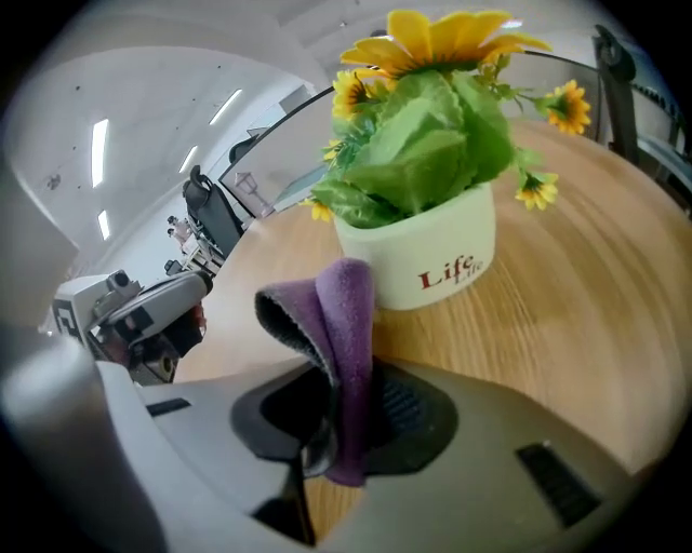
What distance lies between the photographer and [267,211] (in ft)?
1.859

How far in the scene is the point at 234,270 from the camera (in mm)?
393

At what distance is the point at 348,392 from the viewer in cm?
8.1

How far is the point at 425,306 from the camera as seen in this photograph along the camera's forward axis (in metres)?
0.122

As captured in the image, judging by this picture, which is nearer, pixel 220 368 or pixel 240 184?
pixel 220 368

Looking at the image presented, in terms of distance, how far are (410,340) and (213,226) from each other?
3.698 ft

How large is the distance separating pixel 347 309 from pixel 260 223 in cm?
61.7

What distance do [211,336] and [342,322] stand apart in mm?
330

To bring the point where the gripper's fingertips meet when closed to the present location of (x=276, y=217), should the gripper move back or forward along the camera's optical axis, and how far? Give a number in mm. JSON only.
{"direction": "forward", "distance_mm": 382}

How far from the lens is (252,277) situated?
30.6cm

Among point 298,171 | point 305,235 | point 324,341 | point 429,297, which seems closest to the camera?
point 324,341

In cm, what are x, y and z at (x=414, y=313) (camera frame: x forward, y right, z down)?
(12.3, 5.4, 3.3)

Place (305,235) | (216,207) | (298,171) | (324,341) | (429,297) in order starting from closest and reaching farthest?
1. (324,341)
2. (429,297)
3. (305,235)
4. (298,171)
5. (216,207)

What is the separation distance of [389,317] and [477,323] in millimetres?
68

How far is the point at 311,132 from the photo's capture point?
0.431 metres

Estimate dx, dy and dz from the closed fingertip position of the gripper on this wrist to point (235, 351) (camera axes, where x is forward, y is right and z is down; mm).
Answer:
(89, -155, 62)

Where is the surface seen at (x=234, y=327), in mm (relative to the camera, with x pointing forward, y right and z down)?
(231, -187, 92)

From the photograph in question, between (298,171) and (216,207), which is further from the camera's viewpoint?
(216,207)

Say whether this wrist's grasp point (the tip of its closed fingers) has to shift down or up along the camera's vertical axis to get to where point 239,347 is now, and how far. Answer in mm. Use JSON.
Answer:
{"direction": "down", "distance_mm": 54}

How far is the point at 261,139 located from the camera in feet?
1.456

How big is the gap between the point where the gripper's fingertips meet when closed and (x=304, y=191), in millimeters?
453

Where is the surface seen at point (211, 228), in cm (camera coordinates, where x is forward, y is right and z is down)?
(82.4, -84.3, -27.5)

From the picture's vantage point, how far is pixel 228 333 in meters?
0.231

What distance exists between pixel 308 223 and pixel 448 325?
30.8cm

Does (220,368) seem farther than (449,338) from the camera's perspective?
Yes

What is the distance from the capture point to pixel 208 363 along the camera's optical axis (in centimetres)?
21.0

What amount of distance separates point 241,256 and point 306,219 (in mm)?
246
